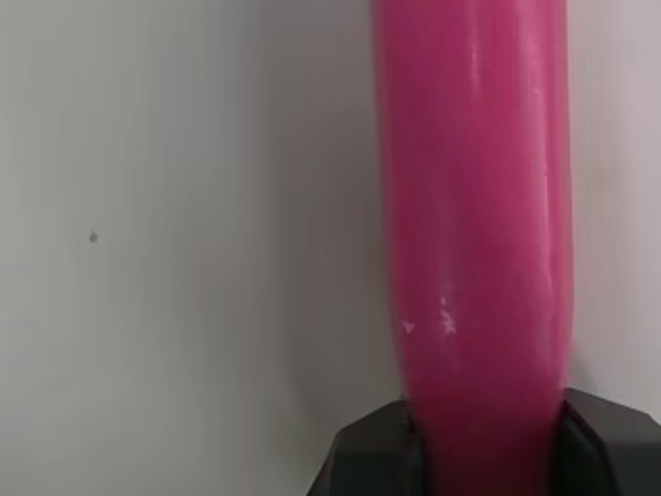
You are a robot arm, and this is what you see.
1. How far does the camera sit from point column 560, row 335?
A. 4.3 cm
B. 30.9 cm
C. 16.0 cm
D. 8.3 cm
D
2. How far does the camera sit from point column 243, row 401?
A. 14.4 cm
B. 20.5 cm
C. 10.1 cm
C
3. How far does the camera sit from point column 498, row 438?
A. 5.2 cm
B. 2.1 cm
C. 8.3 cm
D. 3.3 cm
C
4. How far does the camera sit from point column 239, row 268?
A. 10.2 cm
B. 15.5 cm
A
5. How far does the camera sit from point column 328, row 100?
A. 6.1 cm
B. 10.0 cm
B
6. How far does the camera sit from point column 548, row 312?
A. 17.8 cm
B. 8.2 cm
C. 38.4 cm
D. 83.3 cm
B
